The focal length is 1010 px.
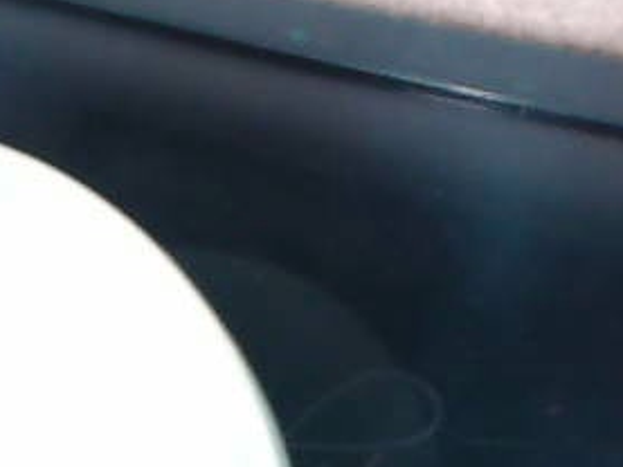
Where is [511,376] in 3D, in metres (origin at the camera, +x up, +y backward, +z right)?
(-0.022, -0.158, 0.031)

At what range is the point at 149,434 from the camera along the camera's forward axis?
153mm

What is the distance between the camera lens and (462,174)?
0.17m

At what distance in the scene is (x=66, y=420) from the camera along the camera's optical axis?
0.16 m

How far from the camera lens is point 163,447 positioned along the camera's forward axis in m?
0.15

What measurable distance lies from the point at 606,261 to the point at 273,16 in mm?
68

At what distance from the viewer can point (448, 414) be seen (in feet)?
0.52

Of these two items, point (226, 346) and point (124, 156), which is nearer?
point (226, 346)

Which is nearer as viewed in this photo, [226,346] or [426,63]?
[226,346]

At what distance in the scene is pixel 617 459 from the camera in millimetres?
153

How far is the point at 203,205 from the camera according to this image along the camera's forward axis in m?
0.17

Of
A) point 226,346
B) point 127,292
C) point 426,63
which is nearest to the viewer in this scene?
point 226,346

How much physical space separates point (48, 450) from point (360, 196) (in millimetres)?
66

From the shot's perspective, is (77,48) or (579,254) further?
(77,48)

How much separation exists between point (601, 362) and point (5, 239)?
9.1 cm

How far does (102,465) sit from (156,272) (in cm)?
6.0

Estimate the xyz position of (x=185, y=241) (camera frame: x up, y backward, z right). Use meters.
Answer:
(-0.001, -0.174, -0.022)

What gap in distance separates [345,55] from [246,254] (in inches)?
1.46

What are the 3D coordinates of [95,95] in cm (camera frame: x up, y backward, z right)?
(2.5, -18.3, -3.9)

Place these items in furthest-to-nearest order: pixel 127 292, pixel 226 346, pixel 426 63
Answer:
pixel 426 63 > pixel 127 292 > pixel 226 346

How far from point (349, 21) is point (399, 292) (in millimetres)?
46

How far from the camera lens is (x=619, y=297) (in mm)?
157

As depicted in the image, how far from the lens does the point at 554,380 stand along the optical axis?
157mm
